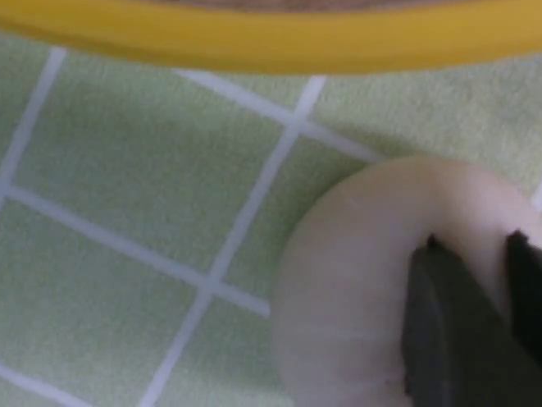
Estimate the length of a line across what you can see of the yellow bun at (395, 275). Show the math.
Physical span ≈ 5.3 cm
Endpoints: (281, 378), (502, 179)
Span in pixels = √((502 - 281)² + (378 - 179)²) = 297 px
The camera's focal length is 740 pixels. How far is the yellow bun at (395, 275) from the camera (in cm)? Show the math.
Depth = focal length × physical span / span in pixels = 740 × 5.3 / 297 = 13.2 cm
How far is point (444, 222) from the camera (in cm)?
12.5
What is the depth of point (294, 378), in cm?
13.4
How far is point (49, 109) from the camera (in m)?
0.150
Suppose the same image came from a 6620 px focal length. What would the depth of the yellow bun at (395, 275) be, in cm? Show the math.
Depth = focal length × physical span / span in pixels = 6620 × 5.3 / 297 = 118.1 cm
